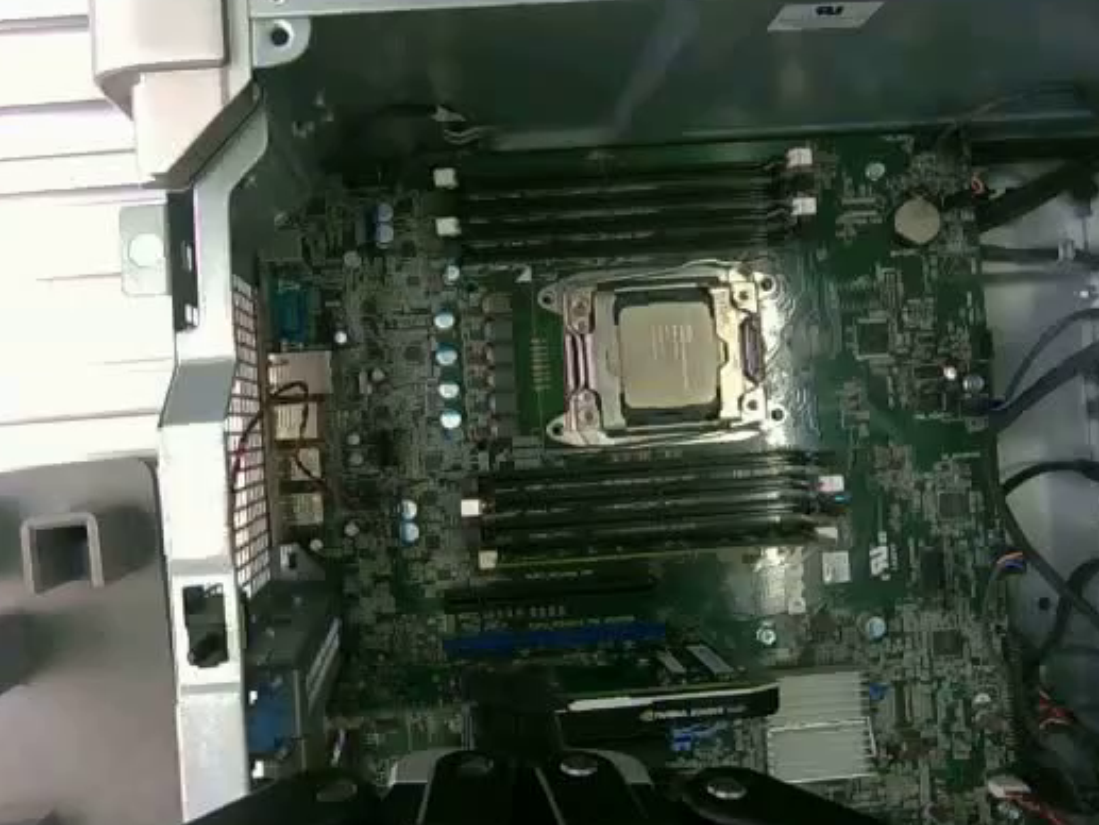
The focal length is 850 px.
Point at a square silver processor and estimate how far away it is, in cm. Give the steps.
Position in the image: (666, 339)
Endpoints: (664, 303), (674, 407)
Span in the image = √((674 - 664)² + (407 - 303)²) = 104 px
Physical span ≈ 4.4 cm
Distance from the camera = focal length × physical span / span in the image = 850 × 4.4 / 104 = 36.0 cm
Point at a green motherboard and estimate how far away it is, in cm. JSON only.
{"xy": [643, 439], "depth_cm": 35.5}
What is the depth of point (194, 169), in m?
0.220
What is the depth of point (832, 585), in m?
0.358
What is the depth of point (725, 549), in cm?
35.7
